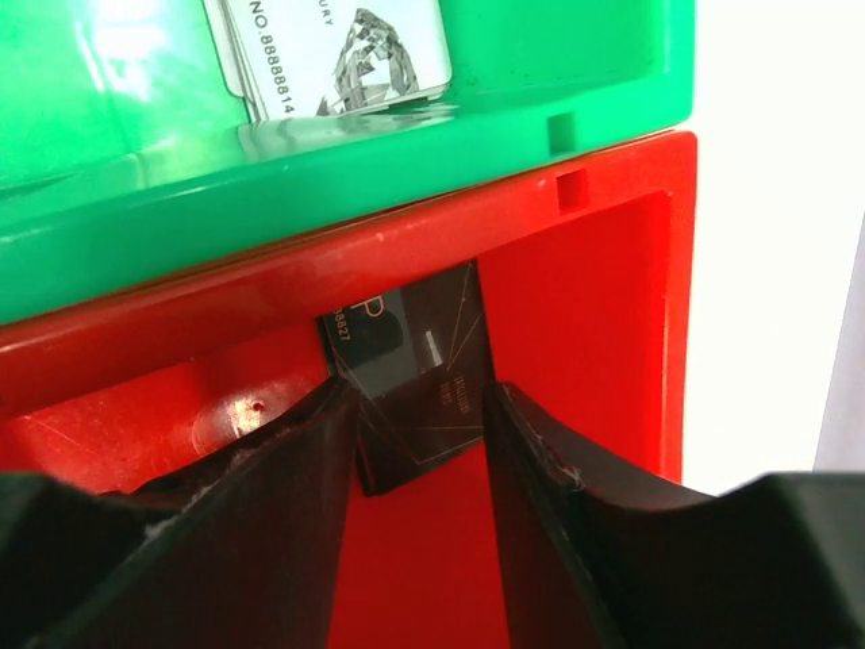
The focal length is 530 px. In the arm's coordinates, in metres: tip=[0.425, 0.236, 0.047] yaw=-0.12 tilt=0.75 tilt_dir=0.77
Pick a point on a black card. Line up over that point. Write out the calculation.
Black card: pixel (410, 345)
Where the gripper would land: (389, 363)
Error right in the image ≈ 0.007 m
Error up in the image ≈ 0.005 m
Image right, in the arm's axes = (cos(yaw), sin(yaw)) = (cos(-0.12), sin(-0.12)) = (0.993, -0.120)
Image up, in the arm's axes = (-sin(yaw), cos(yaw)) = (0.120, 0.993)
Move = error right × image right + error up × image up = 0.007 × (0.993, -0.120) + 0.005 × (0.120, 0.993) = (0.008, 0.004) m
New position = tip + move = (0.425, 0.236) + (0.008, 0.004) = (0.433, 0.240) m
Length of the move = √(0.008² + 0.004²) = 0.009 m
Lined up to begin with (within 0.02 m)? 0.009 < 0.02, so yes
